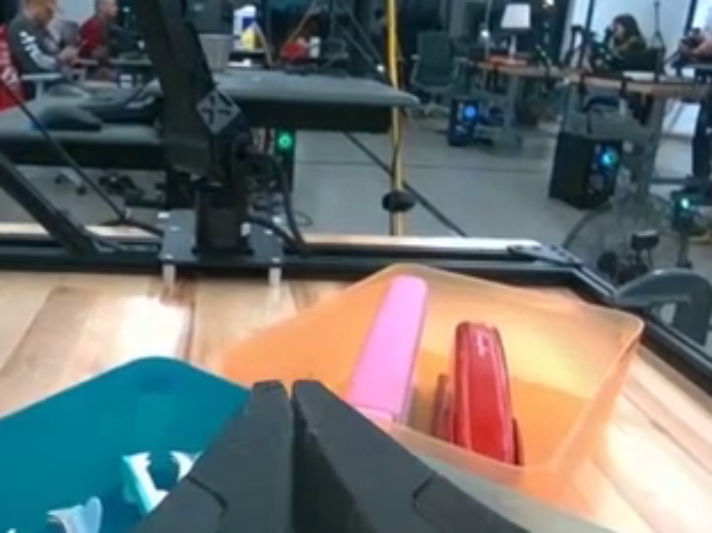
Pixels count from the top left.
sensor-to-pixel (312,435) distance: 8.5 centimetres
closer: pixel (131,275) or pixel (383,90): pixel (131,275)
pixel (326,250) depth: 81.9 centimetres
depth to pixel (8,438): 32.6 centimetres
